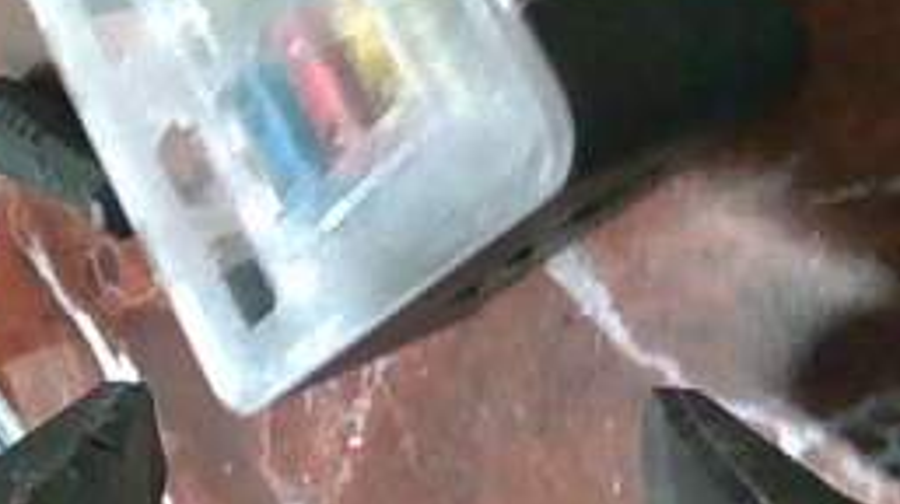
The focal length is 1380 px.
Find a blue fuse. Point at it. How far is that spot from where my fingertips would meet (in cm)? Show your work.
Where the fingertips would meet: pixel (356, 409), depth ≈ 14.9 cm
Blue fuse: pixel (264, 92), depth ≈ 15.4 cm
Ahead = object depth - fingertip depth = 15.4 - 14.9 = 0.5 cm
Right of the fingertips ≈ -1.0 cm
Down from the fingertips ≈ -3.5 cm
Total distance = √(ahead² + right² + down²) = √(0.5² + (-1.0)² + (-3.5)²) = 3.7 cm
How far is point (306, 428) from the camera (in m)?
0.249
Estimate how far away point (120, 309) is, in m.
0.304
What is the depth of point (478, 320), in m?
0.196
